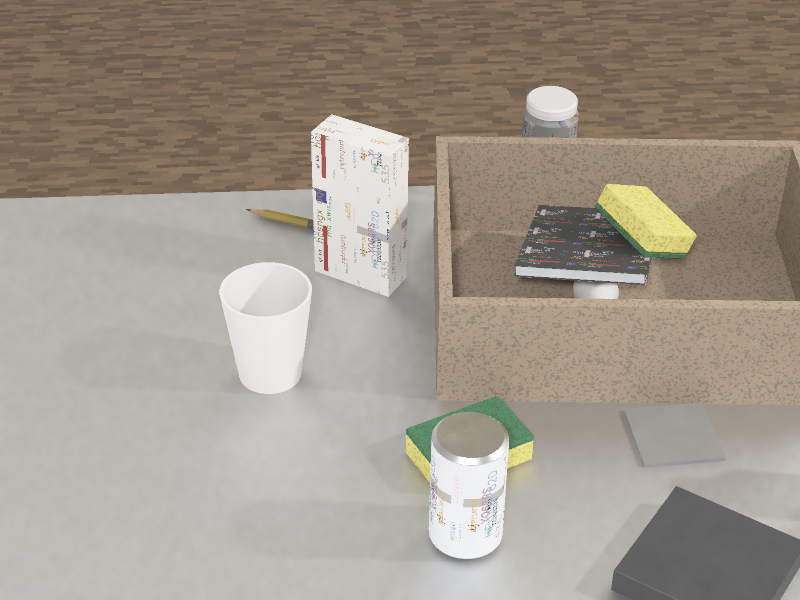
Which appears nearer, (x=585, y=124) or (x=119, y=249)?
(x=119, y=249)

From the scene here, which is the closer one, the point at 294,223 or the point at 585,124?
the point at 294,223

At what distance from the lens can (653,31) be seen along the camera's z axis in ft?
13.059

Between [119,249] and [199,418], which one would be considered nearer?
[199,418]

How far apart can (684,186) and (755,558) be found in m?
0.518

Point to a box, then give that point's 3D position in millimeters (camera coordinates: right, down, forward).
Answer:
(360, 204), at (-41, -99, 1619)

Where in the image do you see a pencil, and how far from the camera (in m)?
[284,218], 1.774 m

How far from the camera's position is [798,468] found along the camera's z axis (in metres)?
1.470

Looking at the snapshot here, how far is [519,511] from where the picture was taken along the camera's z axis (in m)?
1.422

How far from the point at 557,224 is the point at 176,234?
0.432 metres

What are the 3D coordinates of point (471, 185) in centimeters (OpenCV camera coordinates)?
(7.9, -12.7, 172.9)

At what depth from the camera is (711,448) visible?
1.485 meters

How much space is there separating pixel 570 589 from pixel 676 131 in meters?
2.389

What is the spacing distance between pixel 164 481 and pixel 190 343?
202mm

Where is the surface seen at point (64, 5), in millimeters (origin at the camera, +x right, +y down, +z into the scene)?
(-874, -767, 4060)

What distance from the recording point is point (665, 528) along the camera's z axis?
4.501 feet

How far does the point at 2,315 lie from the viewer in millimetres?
1641

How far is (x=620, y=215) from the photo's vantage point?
159.1 centimetres

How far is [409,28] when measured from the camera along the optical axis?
3.980 metres
